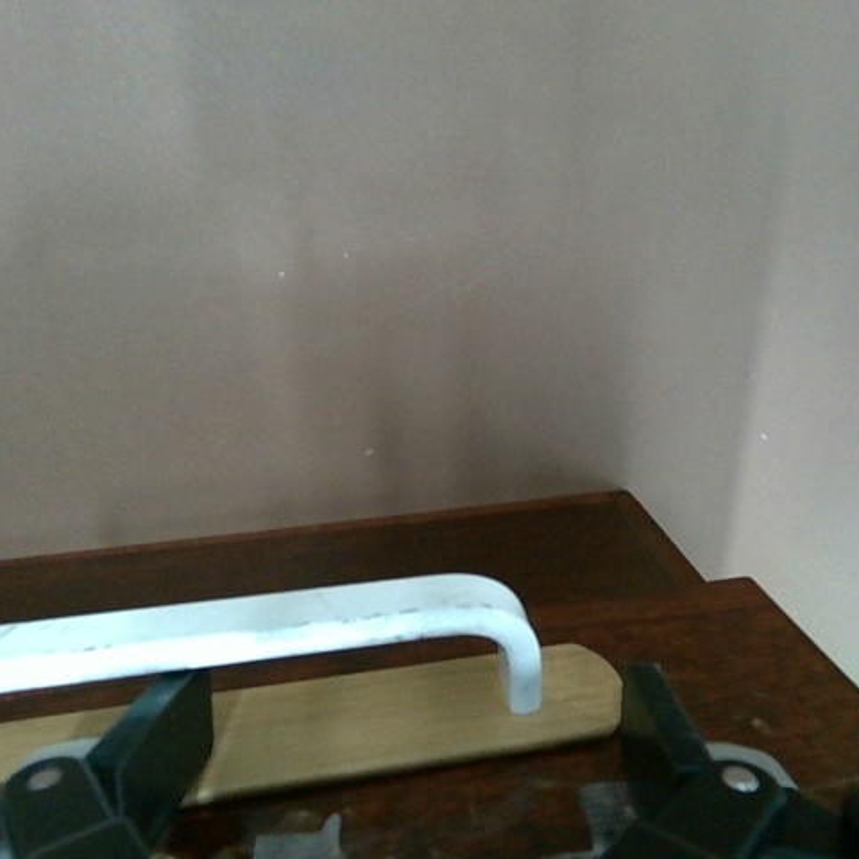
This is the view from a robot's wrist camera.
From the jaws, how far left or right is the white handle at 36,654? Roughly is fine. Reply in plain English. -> The left/right gap between the gripper fingers and the white handle at 36,654 measures 7 centimeters to the left.
